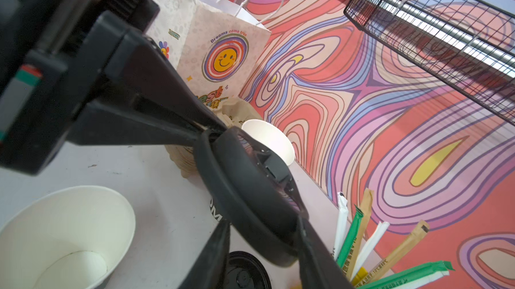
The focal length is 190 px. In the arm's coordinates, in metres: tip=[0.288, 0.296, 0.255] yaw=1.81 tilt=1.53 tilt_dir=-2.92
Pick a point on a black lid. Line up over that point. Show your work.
Black lid: at (242, 174)
Spot straight below the gripper: (262, 229)
Gap right in the picture ≈ -0.022 m
Gap up in the picture ≈ 0.008 m
Picture right, in the arm's axes = (cos(yaw), sin(yaw)) = (cos(1.81), sin(1.81)) = (-0.237, 0.972)
Picture up, in the arm's axes = (-sin(yaw), cos(yaw)) = (-0.972, -0.237)
Move = gap right * picture right + gap up * picture up = -0.022 * (-0.237, 0.972) + 0.008 * (-0.972, -0.237) = (-0.003, -0.023) m
Target = tip + move = (0.288, 0.296) + (-0.003, -0.023) = (0.285, 0.273) m
Distance to move = sqrt((-0.003)^2 + (-0.023)^2) = 0.023 m
Already lined up (within 0.02 m)? 0.023 >= 0.02, so no
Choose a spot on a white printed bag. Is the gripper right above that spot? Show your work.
White printed bag: at (210, 46)
Spot straight below the gripper: (262, 229)
Gap right in the picture ≈ -0.100 m
Gap up in the picture ≈ 0.321 m
Picture right, in the arm's axes = (cos(yaw), sin(yaw)) = (cos(1.81), sin(1.81)) = (-0.237, 0.972)
Picture up, in the arm's axes = (-sin(yaw), cos(yaw)) = (-0.972, -0.237)
Move = gap right * picture right + gap up * picture up = -0.100 * (-0.237, 0.972) + 0.321 * (-0.972, -0.237) = (-0.288, -0.173) m
Target = tip + move = (0.288, 0.296) + (-0.288, -0.173) = (0.000, 0.123) m
Distance to move = sqrt((-0.288)^2 + (-0.173)^2) = 0.336 m
Lined up (within 0.02 m)? 0.336 >= 0.02, so no
